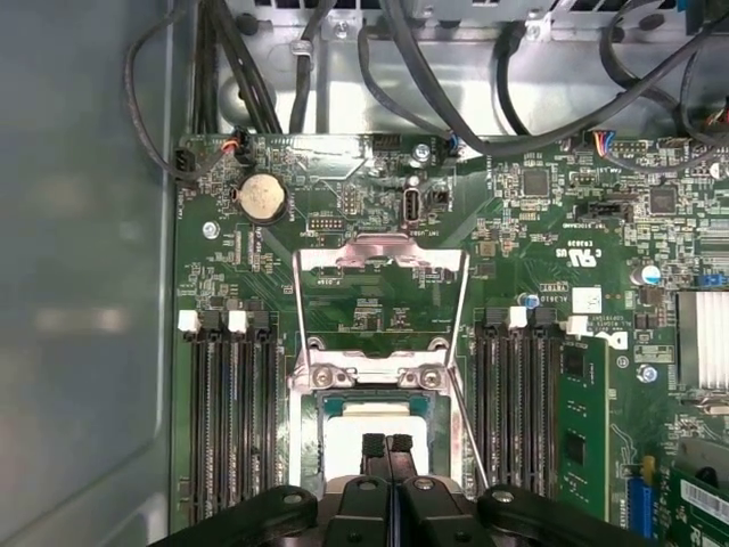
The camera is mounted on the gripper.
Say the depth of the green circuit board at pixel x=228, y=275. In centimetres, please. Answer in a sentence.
The green circuit board at pixel x=228, y=275 appears at a camera distance of 20 cm.
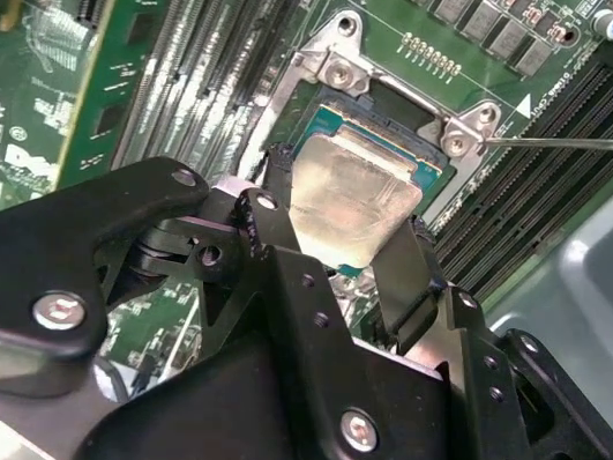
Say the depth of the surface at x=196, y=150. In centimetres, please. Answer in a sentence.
The surface at x=196, y=150 appears at a camera distance of 16 cm.
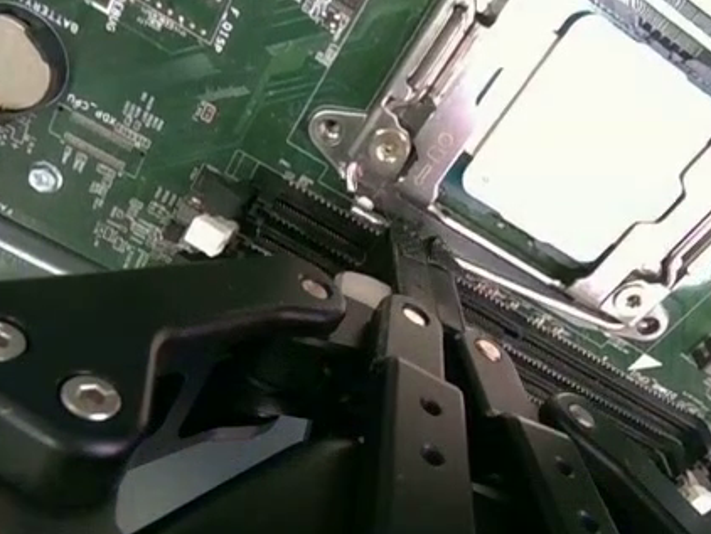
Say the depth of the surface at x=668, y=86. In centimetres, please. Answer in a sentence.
The surface at x=668, y=86 appears at a camera distance of 13 cm.
